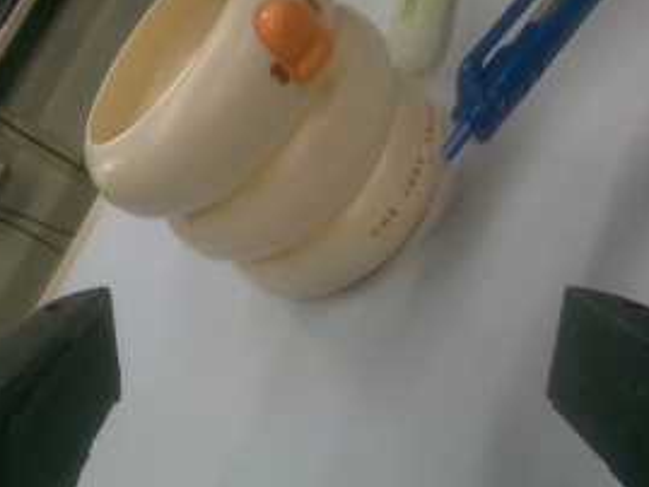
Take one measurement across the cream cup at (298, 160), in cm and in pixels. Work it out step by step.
Actual size ≈ 8.7 cm
Endpoints: (222, 259), (384, 49)
Size in pixels = √((384 - 222)² + (259 - 49)²) = 265 px
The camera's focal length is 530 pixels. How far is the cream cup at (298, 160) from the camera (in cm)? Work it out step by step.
Depth = focal length × actual size / size in pixels = 530 × 8.7 / 265 = 17.4 cm
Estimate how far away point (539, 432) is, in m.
0.135
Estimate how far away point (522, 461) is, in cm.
13.5
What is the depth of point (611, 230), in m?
0.145
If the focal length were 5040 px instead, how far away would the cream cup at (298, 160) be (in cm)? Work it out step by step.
Depth = focal length × actual size / size in pixels = 5040 × 8.7 / 265 = 165.5 cm
